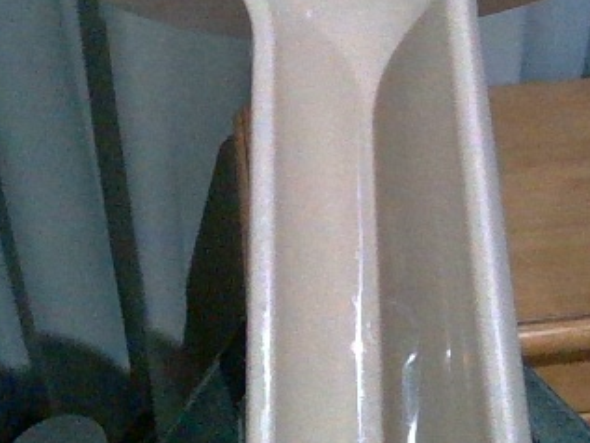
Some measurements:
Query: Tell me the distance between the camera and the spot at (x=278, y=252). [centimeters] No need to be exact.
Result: 8 centimetres
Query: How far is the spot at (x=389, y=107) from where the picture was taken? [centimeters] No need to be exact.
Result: 10 centimetres
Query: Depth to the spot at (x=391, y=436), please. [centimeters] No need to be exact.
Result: 9 centimetres
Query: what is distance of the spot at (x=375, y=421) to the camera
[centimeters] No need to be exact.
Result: 9 centimetres
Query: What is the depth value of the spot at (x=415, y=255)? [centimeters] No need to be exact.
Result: 9 centimetres
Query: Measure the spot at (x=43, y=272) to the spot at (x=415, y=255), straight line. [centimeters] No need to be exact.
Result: 81 centimetres
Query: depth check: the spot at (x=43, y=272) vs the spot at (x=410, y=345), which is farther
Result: the spot at (x=43, y=272)
